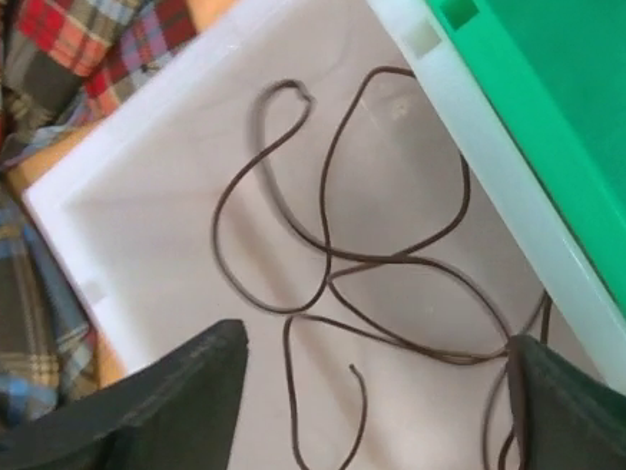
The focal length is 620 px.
The surface at (148, 122) and the surface at (510, 85): distance? Use centimetres. No need to be exact.
9

Determine the distance from the surface at (513, 361) to the surface at (264, 201). Use centimetres. No need to be exact.
13

how far away is the surface at (542, 164) from the camera in this shot
Use centimetres. No need to be exact.
13

If I'm looking through this camera, how far away is the surface at (513, 361)? Use centimetres. No need to be exact.
14

For my depth test, please say which of the surface at (510, 85) and the surface at (85, 459) is the farther object.
surface at (510, 85)

32 cm — is the surface at (264, 201) closer than that to the camera?
yes

